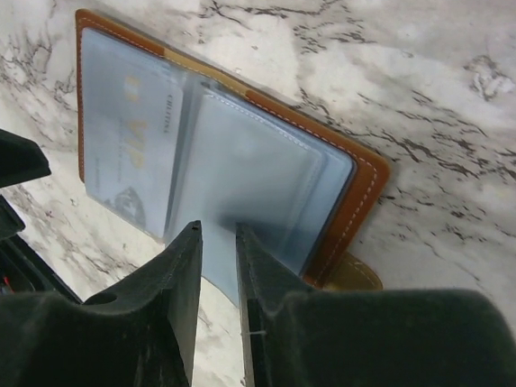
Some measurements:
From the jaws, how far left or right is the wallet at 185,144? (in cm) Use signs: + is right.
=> -1.4
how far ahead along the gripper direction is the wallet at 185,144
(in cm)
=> 2.9
